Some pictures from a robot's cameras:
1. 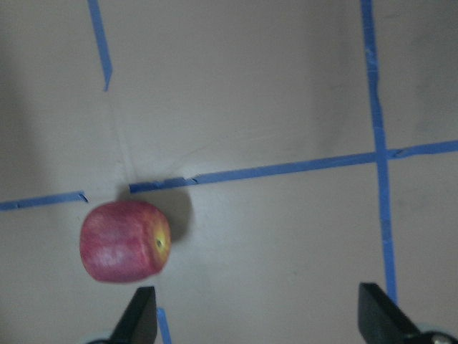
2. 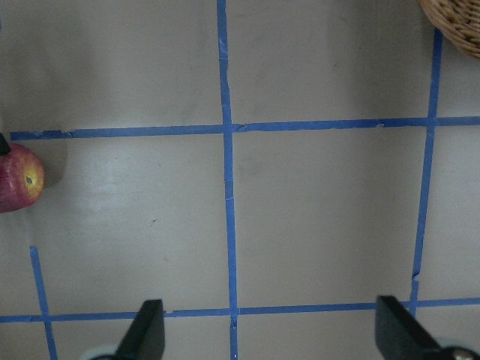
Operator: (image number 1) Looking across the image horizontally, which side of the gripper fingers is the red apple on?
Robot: left
